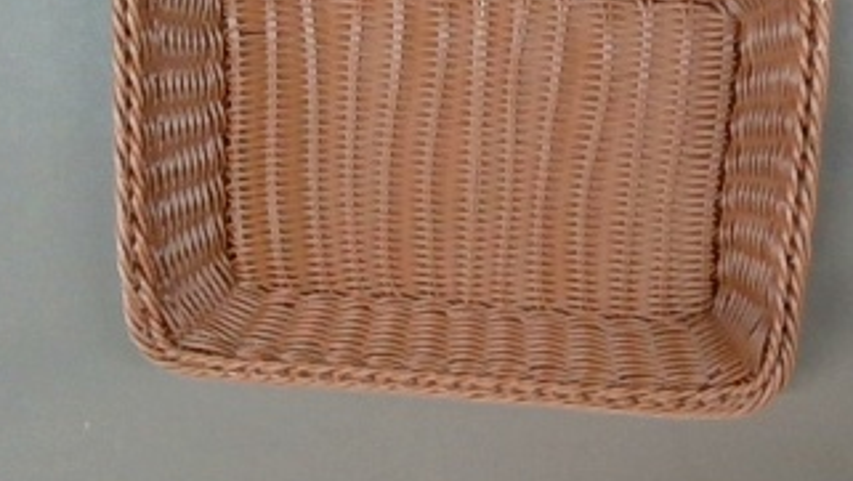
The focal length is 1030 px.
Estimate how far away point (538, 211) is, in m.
0.569
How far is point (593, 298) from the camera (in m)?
0.579
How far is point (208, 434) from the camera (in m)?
0.604
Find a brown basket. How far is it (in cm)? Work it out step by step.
Position in the image: (461, 147)
Edges: (117, 119), (813, 176)
Apparent size = sqrt((813 - 117)^2 + (176 - 119)^2) = 698 px
True size: about 34.4 cm
Distance = focal length * true size / apparent size = 1030 * 34.4 / 698 = 50.8 cm
